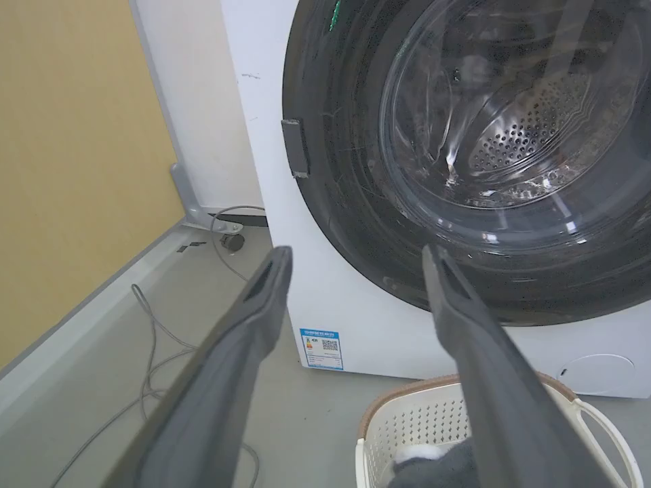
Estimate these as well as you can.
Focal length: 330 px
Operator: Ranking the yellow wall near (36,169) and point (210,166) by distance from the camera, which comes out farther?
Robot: Point (210,166).
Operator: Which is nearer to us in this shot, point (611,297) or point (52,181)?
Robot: Point (611,297).
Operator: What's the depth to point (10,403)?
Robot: 69.8 centimeters.
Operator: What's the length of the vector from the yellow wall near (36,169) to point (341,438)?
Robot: 77.8 centimeters.
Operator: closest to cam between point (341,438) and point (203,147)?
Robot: Point (341,438).
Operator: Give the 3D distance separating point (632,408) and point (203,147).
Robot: 118.9 centimeters.
